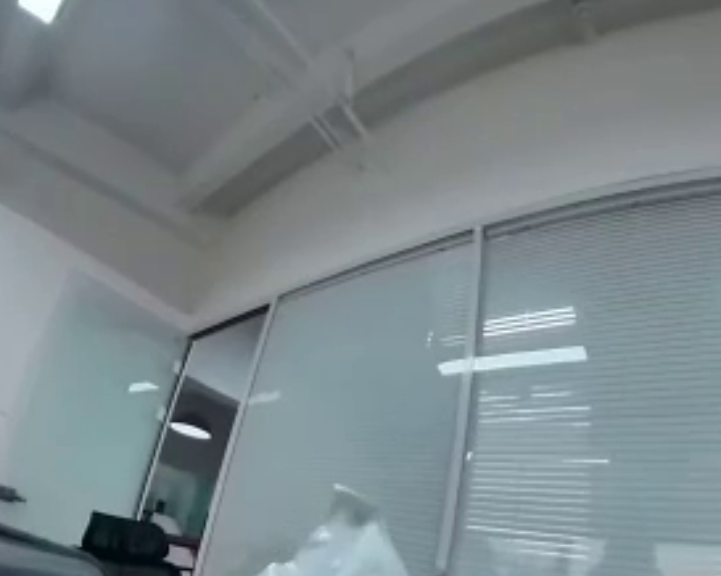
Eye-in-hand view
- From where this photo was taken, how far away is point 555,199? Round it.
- about 1.36 metres
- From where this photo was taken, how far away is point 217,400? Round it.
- about 2.16 metres
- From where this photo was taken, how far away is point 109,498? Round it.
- about 1.82 metres
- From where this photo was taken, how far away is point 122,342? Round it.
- about 2.24 metres
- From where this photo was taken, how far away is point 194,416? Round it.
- about 2.21 metres
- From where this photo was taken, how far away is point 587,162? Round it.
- about 1.42 metres
